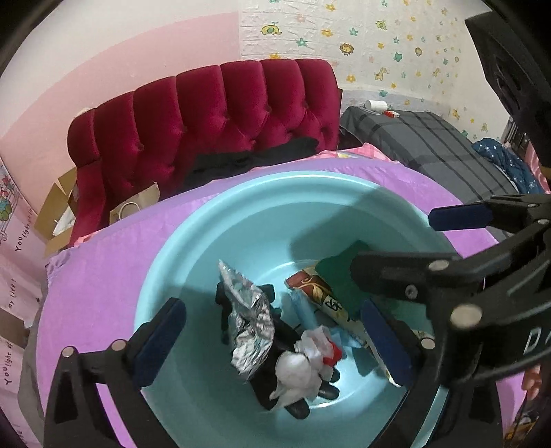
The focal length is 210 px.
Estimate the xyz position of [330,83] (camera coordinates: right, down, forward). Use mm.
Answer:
(271, -718, 762)

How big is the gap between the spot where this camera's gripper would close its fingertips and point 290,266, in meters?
0.105

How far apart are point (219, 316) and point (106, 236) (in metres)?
0.243

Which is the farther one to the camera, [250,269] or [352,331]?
[250,269]

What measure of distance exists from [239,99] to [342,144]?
2.390ft

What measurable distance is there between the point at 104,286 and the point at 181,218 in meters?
0.153

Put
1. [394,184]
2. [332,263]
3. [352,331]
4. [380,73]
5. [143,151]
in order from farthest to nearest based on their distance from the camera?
[380,73], [143,151], [394,184], [332,263], [352,331]

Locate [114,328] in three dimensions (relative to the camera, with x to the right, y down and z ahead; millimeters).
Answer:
(-193, 111, 188)

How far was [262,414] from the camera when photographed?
0.145m

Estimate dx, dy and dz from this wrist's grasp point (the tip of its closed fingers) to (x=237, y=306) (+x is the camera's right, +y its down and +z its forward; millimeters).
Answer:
(-26, 16, 22)

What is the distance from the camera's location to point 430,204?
293 millimetres

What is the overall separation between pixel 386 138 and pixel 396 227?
925mm

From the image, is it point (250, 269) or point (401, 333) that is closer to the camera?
point (401, 333)

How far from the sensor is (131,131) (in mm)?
610

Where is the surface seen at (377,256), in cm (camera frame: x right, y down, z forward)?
(4.4, 0.7, 8.0)

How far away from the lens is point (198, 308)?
0.168 meters

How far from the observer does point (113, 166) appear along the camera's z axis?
643mm

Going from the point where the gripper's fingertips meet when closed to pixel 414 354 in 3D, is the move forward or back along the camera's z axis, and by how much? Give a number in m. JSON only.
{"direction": "back", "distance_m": 0.073}

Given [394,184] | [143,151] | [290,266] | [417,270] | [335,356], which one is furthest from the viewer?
[143,151]

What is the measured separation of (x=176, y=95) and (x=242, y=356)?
86.2cm

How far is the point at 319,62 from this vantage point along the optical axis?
722mm

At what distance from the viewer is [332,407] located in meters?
0.150

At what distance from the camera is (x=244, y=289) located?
0.153 metres

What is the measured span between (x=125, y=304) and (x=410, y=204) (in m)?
0.340

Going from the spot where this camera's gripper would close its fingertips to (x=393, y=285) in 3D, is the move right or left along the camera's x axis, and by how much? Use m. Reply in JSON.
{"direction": "right", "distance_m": 0.047}

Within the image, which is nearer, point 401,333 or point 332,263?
point 401,333

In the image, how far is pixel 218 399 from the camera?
5.20 inches
